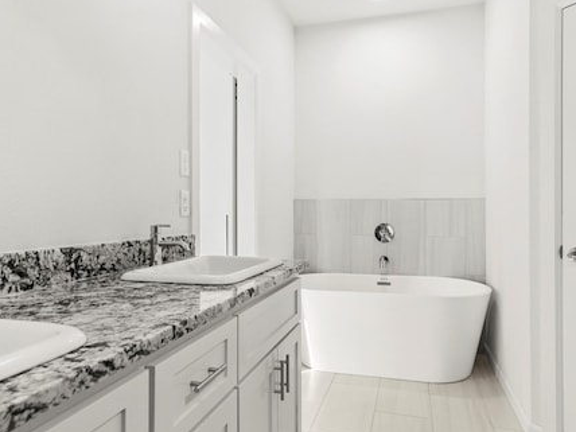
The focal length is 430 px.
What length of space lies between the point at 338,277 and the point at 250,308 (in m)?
2.36

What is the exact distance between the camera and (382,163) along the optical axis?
3.50 meters

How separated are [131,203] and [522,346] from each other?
77.1 inches

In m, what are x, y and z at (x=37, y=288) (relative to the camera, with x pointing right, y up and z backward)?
(-0.62, -0.18, -1.08)

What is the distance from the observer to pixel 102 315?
31.4 inches

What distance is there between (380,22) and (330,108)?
80 centimetres

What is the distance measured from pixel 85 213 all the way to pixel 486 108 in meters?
2.93

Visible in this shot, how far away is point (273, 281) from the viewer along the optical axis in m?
1.22

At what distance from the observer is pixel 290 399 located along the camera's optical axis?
1.50 meters

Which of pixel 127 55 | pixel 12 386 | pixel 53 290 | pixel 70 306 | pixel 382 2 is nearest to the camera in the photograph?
pixel 12 386

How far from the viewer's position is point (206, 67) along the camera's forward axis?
272 cm

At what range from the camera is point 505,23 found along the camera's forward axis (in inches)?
98.8

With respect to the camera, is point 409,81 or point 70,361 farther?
point 409,81

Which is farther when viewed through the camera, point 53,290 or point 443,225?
point 443,225

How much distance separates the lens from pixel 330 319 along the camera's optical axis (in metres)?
2.75

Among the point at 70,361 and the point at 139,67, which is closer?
the point at 70,361

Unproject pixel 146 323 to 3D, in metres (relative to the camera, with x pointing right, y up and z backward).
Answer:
(-0.24, -0.18, -0.73)

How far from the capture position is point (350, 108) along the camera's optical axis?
3561 millimetres

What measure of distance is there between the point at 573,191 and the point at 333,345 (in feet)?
5.37

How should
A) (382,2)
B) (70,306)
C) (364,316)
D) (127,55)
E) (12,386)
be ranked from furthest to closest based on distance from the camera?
(382,2)
(364,316)
(127,55)
(70,306)
(12,386)

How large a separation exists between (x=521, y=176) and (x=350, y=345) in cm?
142

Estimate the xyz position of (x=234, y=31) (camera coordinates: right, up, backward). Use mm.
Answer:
(-294, 1025, -2378)

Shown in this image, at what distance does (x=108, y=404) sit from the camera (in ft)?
1.97
